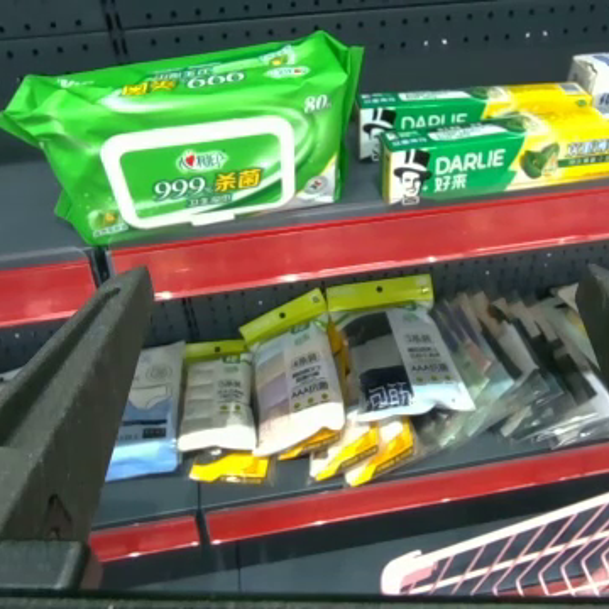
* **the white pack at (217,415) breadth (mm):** 98
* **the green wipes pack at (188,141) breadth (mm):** 109
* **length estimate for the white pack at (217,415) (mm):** 167
